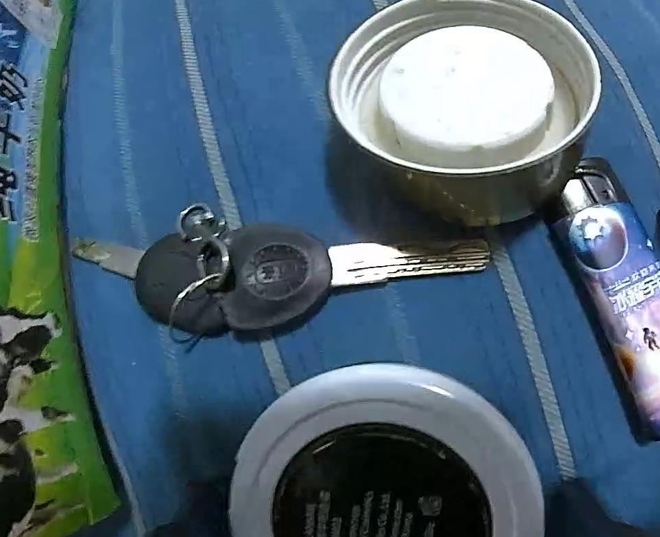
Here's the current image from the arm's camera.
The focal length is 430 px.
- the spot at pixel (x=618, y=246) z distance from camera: 89 mm.
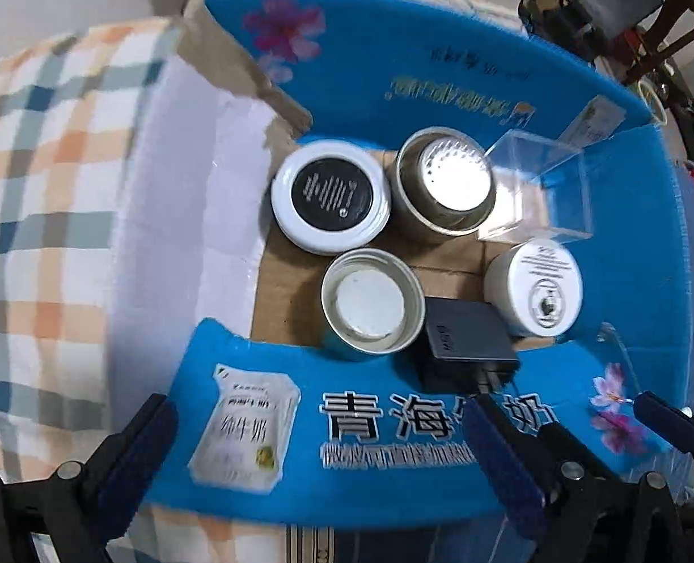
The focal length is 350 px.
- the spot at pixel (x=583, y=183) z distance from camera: 231 mm.
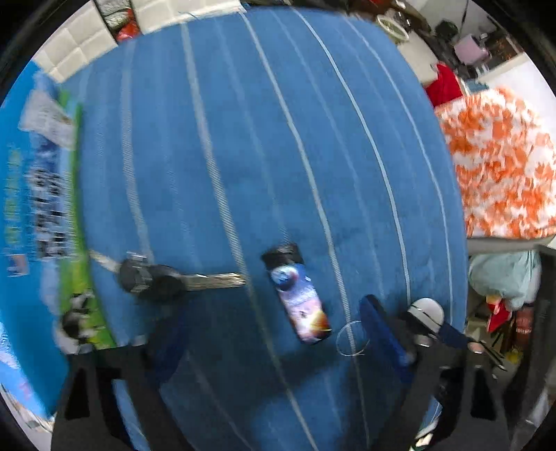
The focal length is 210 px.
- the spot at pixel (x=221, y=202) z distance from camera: 143 mm.
